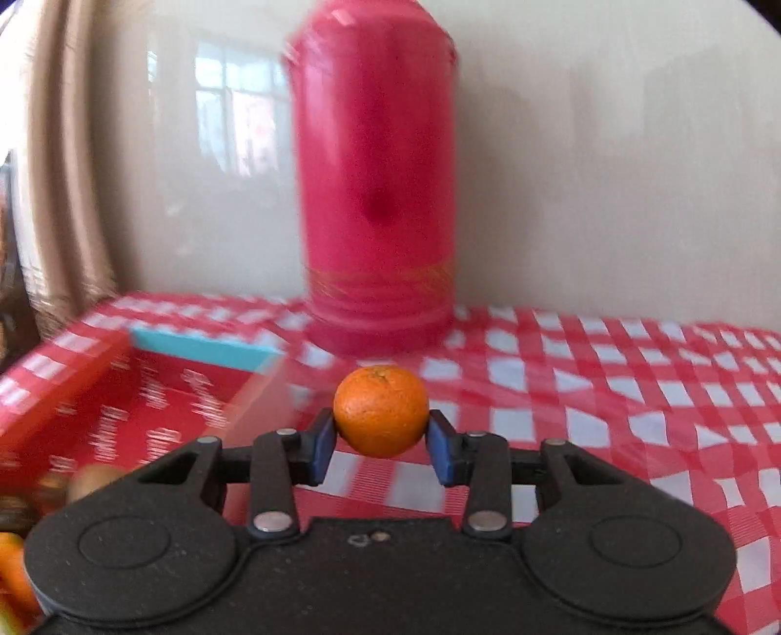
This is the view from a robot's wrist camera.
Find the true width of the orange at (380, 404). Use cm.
About 3.3 cm.
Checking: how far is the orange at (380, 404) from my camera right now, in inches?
Around 4.8 in.
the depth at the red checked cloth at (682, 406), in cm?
The red checked cloth at (682, 406) sits about 22.1 cm away.
